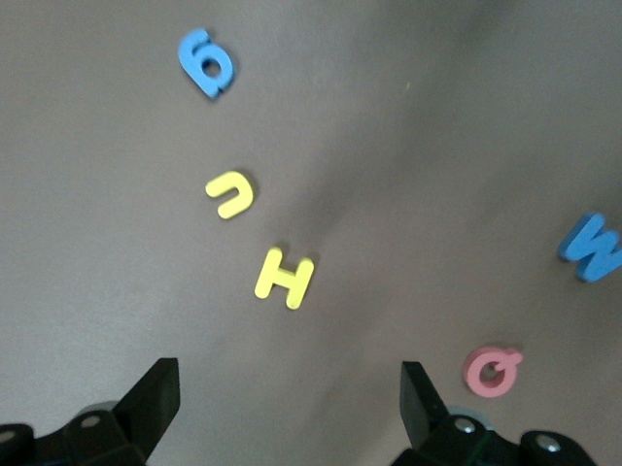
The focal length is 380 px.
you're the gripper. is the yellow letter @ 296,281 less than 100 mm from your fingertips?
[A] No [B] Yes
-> [B] Yes
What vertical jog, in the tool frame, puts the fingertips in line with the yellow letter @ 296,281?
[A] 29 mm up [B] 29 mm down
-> [A] 29 mm up
